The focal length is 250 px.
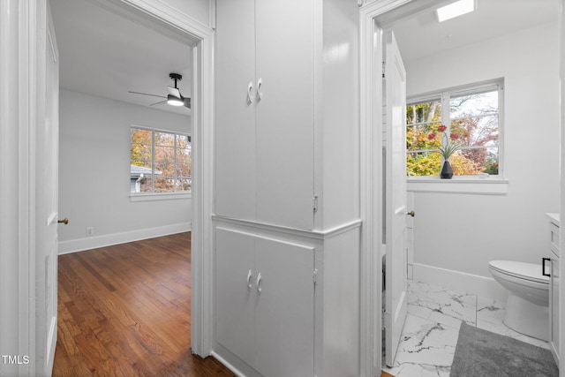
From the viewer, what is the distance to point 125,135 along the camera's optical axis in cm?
468

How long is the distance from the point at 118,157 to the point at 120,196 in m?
0.71

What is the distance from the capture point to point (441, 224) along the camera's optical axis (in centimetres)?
272

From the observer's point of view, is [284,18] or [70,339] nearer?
[284,18]

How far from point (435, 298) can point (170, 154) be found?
5225 millimetres

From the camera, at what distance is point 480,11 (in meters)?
2.05

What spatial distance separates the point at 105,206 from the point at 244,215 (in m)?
4.17

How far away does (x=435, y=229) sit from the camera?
2.76 m

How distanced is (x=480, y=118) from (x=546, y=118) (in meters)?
0.51

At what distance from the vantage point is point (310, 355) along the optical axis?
1163mm

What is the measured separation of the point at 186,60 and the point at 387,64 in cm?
248

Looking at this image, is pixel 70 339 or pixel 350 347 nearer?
pixel 350 347

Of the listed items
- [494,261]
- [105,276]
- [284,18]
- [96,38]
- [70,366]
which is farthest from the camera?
[105,276]

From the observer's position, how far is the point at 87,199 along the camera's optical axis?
4262 millimetres

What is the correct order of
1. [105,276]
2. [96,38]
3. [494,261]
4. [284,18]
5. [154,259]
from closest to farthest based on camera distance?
[284,18], [494,261], [96,38], [105,276], [154,259]

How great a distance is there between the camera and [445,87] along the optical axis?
2.67 meters

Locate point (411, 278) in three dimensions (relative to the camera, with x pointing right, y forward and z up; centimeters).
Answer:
(141, 277, -98)

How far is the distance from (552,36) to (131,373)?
4014mm

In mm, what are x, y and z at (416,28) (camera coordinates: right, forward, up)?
(1196, 2277, 1429)

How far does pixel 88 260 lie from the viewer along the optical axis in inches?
143

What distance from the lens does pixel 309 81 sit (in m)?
1.16

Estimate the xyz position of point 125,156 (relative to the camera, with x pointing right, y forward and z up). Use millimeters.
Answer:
(-2896, 4707, 587)

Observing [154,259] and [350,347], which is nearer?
[350,347]
